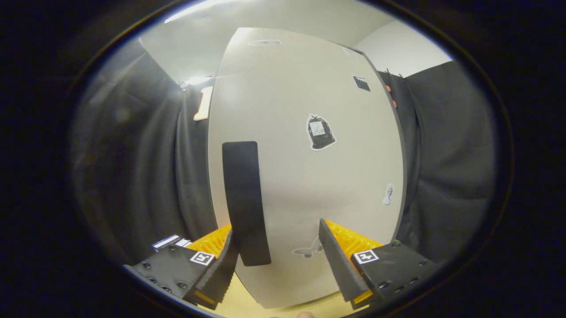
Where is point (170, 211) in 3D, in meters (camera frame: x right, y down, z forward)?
(-0.613, 0.283, 0.539)

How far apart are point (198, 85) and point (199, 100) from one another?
8.53 inches

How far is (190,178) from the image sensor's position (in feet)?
2.106

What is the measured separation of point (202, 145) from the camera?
686 millimetres

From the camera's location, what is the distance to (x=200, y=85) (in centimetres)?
76.8

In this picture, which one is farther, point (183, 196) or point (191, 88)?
point (191, 88)

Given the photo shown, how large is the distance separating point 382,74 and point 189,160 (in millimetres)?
1382

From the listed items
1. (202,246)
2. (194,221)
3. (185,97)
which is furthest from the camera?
(185,97)

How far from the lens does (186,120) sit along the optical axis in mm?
689

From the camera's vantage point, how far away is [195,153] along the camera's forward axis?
670 millimetres

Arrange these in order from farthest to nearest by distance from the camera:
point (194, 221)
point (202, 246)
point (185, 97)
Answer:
point (185, 97), point (194, 221), point (202, 246)

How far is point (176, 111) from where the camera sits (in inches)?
26.30

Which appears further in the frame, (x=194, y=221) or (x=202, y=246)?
(x=194, y=221)

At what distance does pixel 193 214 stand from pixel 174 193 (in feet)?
0.553

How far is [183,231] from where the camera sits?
0.574m

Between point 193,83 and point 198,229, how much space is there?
1.173m

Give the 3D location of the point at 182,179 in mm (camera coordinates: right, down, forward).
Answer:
(-553, 92, 628)

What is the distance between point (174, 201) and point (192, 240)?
276 millimetres

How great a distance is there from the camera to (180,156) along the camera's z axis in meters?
0.643

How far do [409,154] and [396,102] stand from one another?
0.381 meters

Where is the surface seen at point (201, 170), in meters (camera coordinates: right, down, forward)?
(-0.439, 0.034, 0.663)

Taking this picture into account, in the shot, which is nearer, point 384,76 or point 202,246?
point 202,246

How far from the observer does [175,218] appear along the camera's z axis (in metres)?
0.557
